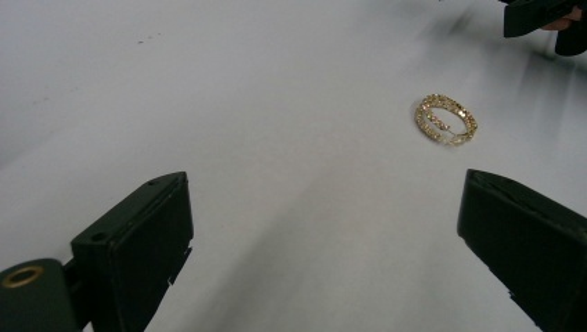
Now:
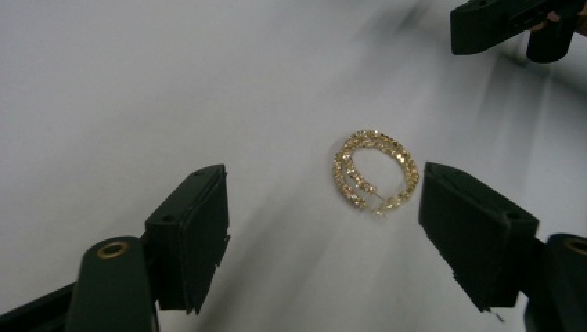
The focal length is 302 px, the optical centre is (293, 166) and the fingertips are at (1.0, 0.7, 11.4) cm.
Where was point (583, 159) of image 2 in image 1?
out of view
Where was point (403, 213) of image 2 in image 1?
[468, 146]
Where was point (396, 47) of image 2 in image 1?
[450, 44]
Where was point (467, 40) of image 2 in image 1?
[516, 26]
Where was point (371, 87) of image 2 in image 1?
[435, 69]
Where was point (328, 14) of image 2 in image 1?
[395, 21]
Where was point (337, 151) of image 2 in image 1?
[417, 107]
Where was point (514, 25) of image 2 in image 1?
[549, 14]
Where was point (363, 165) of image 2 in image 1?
[436, 115]
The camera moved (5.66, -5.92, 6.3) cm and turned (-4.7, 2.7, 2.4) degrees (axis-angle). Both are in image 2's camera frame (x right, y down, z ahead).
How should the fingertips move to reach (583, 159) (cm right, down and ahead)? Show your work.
Same point in image 1: out of view, so can't triangulate
Depth by eye ≈ 19.0 cm
Right of the camera ≈ 18.4 cm
Down from the camera ≈ -0.4 cm
From the fingertips = (right, down, depth) - fingertips = (18.4, -0.4, 19.0) - (1.0, 0.7, 11.4) = (17.4, -1.1, 7.6) cm
Is that point where the fingertips would close? no
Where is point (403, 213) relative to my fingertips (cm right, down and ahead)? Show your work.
Same point in image 1: (468, 146)
Lens distortion: small
With the camera's turn undone = (468, 146) rotated by (4.7, -2.7, -2.4) degrees = (450, 115)
Disparity in y = 115 - 213 = -98 px
Pixels from centre = 115 - 166 = -51 px
Depth = (focal length × move down - pixels from centre × move ahead) / disparity = (302 × (-5.92) - (-51) × 6.3) / (-98) = (-1787.84 - (-321.3)) / (-98) = -1466.54 / (-98) = 15.0 cm
Right of the camera = (x - centre x) × depth / focal length = (403 - 293) × 15.0 / 302 = 5.5 cm
Down from the camera = (y - centre y) × depth / focal length = (213 - 166) × 15.0 / 302 = 2.3 cm
From the fingertips = (right, down, depth) - fingertips = (5.5, 2.3, 15.0) - (1.0, 0.7, 11.4) = (4.5, 1.6, 3.6) cm
Is that point where the fingertips would close? no
